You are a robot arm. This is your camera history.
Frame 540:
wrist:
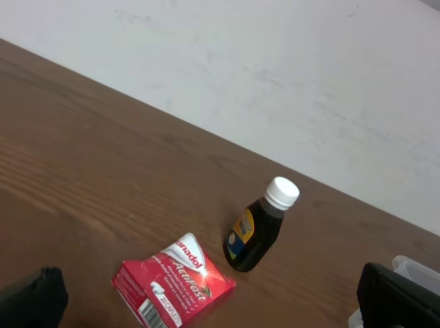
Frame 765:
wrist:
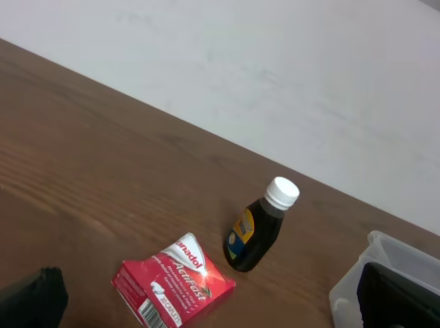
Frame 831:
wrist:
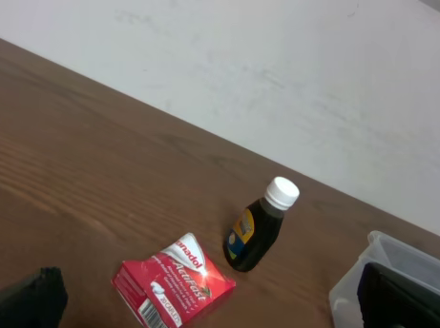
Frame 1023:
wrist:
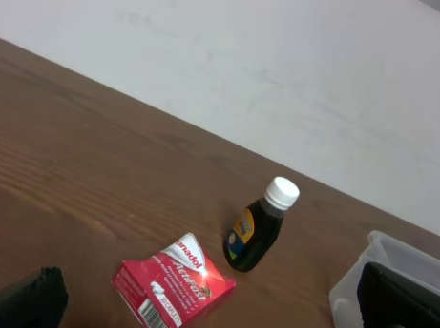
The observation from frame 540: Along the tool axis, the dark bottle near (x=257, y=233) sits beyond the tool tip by seven inches.
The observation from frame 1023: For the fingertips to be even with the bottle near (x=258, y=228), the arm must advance eight inches.
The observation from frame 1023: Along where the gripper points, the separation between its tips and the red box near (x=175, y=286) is five inches.
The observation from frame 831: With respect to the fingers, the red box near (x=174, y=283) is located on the left.
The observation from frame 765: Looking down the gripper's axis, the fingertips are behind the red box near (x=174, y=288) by four inches.
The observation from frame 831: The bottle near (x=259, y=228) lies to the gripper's right.
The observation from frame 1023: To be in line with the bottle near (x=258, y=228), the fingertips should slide two inches to the right.
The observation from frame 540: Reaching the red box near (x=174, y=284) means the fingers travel one inch to the left, five inches down and five inches forward.
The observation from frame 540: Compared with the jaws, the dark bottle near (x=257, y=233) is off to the right.
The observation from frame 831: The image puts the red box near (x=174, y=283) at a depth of ten inches.
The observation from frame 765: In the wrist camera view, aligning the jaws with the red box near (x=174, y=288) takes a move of one inch to the left and five inches down.
